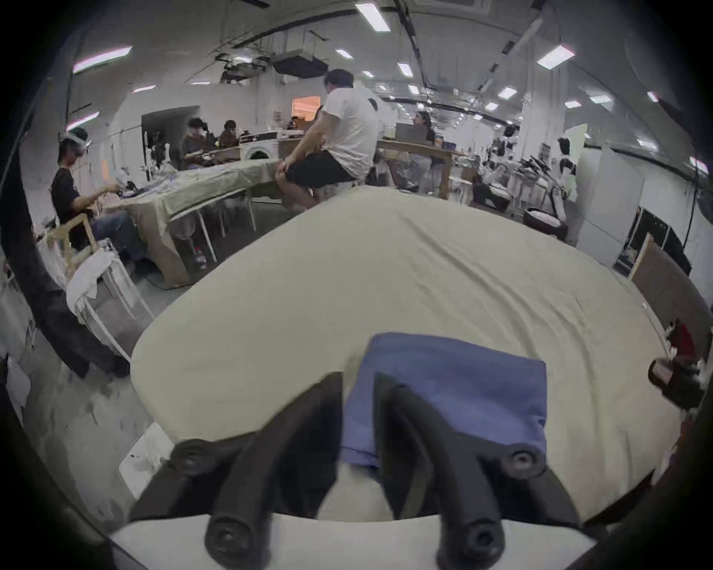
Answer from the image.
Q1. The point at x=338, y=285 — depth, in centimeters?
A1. 37.0 cm

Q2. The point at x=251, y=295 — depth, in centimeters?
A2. 33.8 cm

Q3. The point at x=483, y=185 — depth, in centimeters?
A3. 292.5 cm

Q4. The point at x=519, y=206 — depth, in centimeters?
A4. 286.4 cm

